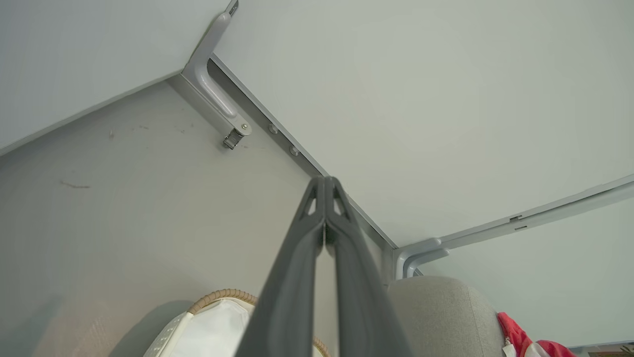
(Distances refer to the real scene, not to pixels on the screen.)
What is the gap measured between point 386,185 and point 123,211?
668 millimetres

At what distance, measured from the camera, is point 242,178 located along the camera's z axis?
63.7cm

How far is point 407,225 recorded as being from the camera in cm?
85.6

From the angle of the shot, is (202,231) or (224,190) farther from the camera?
(224,190)

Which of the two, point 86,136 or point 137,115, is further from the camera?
point 137,115

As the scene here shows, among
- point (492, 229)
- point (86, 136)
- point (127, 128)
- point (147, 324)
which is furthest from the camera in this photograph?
point (492, 229)

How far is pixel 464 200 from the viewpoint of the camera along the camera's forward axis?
2.415 feet

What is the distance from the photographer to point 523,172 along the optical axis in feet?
2.087

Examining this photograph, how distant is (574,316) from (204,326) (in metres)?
1.421

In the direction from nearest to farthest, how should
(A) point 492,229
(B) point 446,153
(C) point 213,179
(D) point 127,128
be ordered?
(D) point 127,128
(C) point 213,179
(B) point 446,153
(A) point 492,229

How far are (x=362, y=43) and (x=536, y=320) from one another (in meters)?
1.372

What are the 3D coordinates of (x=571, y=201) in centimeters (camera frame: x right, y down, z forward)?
(72.6, 9.2, 65.5)

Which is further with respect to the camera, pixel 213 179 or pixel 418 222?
pixel 418 222

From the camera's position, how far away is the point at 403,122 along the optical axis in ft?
2.081

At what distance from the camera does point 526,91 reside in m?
0.519

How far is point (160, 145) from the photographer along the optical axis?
1.691 feet

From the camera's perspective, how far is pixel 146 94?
1.772 ft

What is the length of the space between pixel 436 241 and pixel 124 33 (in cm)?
97.5

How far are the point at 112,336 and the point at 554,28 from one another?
926mm

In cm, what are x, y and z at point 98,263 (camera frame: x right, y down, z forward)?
(-34.5, 14.8, 36.0)

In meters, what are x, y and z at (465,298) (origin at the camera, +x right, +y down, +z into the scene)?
(0.354, 0.310, 0.564)

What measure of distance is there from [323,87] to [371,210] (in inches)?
18.21

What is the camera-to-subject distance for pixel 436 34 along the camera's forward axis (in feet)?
1.635
